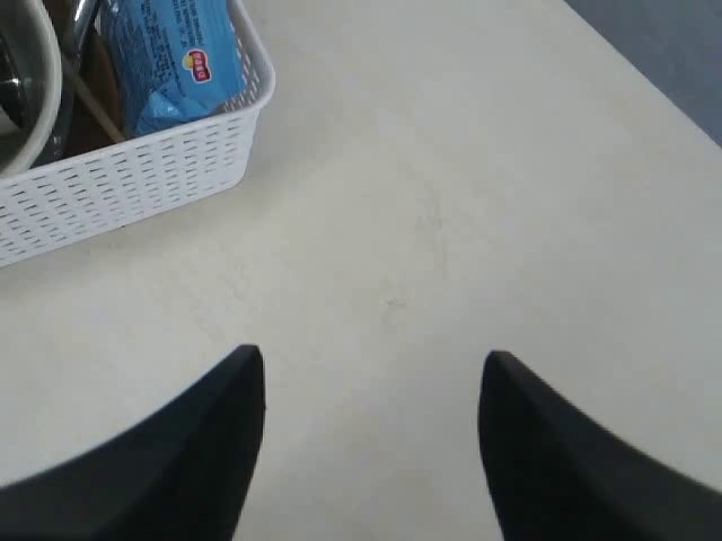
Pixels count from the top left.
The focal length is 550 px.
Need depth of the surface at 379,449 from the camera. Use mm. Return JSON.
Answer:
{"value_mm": 290}
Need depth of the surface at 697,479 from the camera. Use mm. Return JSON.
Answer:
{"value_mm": 315}
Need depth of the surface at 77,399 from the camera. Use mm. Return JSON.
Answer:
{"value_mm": 271}
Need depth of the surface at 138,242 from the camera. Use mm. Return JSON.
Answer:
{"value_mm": 301}
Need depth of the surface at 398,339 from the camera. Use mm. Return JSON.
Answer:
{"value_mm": 310}
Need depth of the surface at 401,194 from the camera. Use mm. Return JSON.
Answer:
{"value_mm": 338}
